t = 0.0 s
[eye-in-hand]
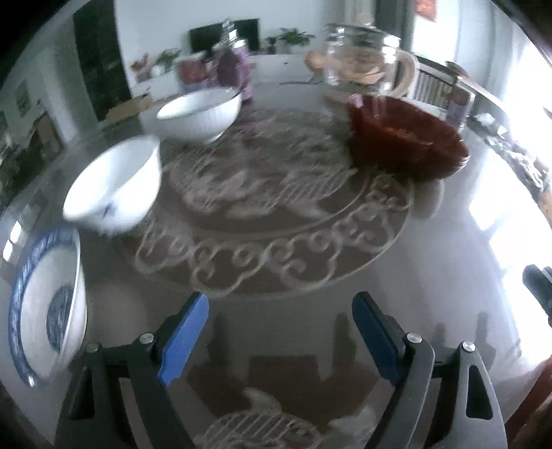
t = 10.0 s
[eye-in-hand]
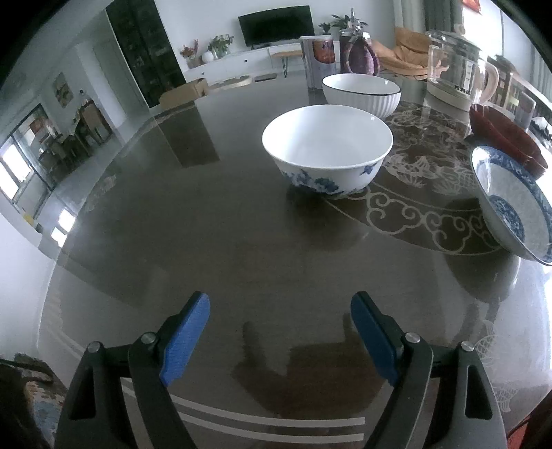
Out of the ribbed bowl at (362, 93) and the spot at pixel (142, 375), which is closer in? spot at pixel (142, 375)
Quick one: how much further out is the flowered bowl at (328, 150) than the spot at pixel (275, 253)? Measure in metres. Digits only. 0.028
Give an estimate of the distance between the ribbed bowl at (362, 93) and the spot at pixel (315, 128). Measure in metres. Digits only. 0.084
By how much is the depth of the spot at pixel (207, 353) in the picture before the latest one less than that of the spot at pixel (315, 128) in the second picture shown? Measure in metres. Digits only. 0.085
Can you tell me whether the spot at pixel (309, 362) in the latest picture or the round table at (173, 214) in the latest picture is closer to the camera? spot at pixel (309, 362) in the latest picture
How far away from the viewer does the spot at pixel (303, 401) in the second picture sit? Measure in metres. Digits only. 0.108
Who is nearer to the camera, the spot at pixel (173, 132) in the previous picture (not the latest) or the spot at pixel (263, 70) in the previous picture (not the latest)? spot at pixel (173, 132) in the previous picture (not the latest)
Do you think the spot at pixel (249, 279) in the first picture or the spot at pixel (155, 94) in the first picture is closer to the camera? spot at pixel (249, 279) in the first picture
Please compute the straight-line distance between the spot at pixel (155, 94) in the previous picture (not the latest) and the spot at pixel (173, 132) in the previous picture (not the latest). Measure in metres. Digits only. 2.913
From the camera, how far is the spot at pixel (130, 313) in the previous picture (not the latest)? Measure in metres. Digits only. 0.126
